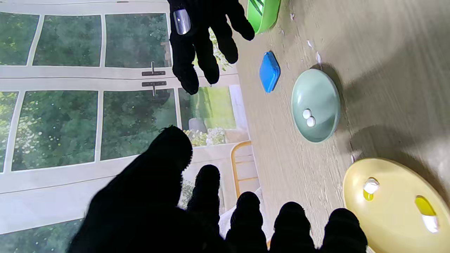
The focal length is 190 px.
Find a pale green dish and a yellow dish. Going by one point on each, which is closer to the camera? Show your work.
Pale green dish: at (314, 92), depth ≈ 24.2 cm
Yellow dish: at (405, 206), depth ≈ 15.9 cm
Compare the depths: 15.9 < 24.2
Closer: yellow dish
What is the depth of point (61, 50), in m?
0.632
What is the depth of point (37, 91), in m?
0.587
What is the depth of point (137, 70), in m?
0.661
